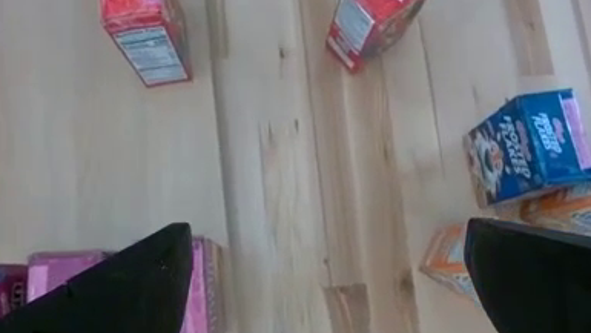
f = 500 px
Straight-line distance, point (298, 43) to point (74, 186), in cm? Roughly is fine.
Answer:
Straight line: 26 cm.
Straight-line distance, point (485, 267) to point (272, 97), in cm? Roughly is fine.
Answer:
Straight line: 41 cm.
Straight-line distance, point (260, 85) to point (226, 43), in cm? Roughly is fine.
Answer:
Straight line: 6 cm.
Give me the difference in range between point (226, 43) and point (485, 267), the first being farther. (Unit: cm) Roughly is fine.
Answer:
Approximately 41 cm.
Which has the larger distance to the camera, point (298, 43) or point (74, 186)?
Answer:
Probably point (298, 43).
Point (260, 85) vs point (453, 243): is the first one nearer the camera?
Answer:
nope
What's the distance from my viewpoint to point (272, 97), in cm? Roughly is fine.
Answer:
It's roughly 50 cm from the lens.
